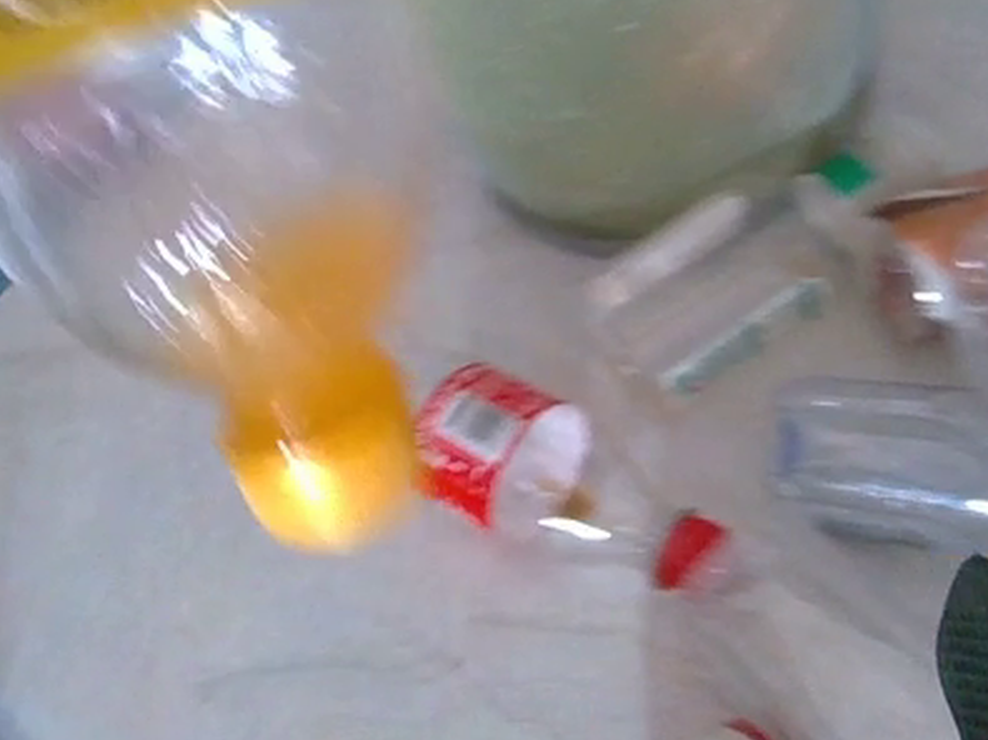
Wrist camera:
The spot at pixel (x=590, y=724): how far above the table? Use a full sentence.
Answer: Measured up from the table, the spot at pixel (x=590, y=724) is at 0 mm.
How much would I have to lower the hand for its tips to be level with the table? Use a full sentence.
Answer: The tool tip's height over the table is 303 mm.
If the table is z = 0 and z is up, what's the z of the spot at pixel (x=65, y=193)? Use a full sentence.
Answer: The spot at pixel (x=65, y=193) is 327 mm above the table.
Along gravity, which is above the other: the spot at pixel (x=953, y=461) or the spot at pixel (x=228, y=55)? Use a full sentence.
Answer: The one that's higher is the spot at pixel (x=228, y=55).
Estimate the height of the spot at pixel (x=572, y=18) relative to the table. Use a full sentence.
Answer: Measured up from the table, the spot at pixel (x=572, y=18) is at 165 mm.
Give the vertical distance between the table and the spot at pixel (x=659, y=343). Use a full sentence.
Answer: Relative to the table, the height of the spot at pixel (x=659, y=343) is 33 mm.
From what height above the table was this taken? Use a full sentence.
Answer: The lens's height over the table is 392 mm.
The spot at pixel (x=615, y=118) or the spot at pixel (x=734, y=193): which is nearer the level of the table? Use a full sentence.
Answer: Of the spot at pixel (x=615, y=118) and the spot at pixel (x=734, y=193), the spot at pixel (x=734, y=193) is lower.
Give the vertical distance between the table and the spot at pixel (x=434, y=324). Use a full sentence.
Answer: The spot at pixel (x=434, y=324) is 0 mm above the table.
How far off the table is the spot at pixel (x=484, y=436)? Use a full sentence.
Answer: Measured up from the table, the spot at pixel (x=484, y=436) is at 63 mm.
